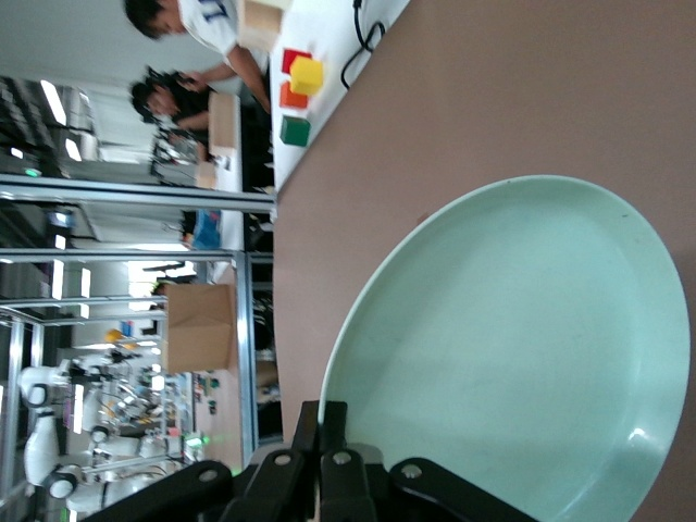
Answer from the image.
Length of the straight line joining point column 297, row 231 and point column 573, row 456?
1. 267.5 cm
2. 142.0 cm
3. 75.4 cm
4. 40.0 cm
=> 3.
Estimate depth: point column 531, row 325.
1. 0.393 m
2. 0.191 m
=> 2.
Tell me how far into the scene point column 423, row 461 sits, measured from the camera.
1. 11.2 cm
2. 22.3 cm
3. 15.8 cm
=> 1.
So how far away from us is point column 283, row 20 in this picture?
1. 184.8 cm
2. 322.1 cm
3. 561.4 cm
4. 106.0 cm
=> 4.
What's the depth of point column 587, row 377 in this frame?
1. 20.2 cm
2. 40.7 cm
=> 1.
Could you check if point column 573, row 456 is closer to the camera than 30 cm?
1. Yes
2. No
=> 1.
